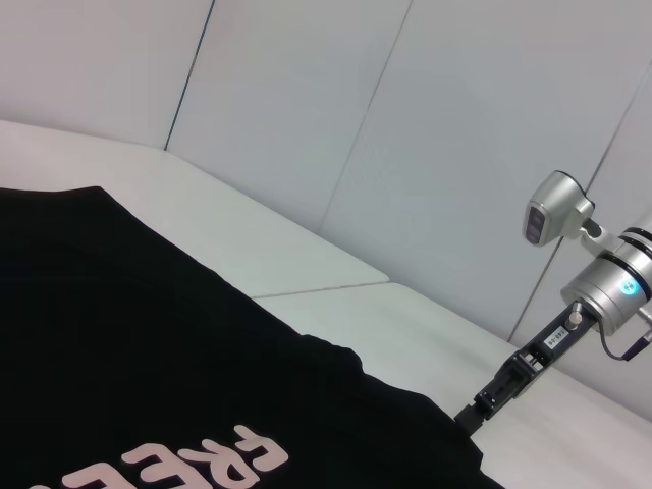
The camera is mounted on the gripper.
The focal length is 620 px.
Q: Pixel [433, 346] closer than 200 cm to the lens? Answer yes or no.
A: yes
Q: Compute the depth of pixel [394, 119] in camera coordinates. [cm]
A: 100.1
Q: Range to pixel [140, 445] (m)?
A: 0.380
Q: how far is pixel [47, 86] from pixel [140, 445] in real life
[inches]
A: 32.3
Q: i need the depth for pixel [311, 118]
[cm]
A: 107.7
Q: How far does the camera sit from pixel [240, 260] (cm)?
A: 78.9
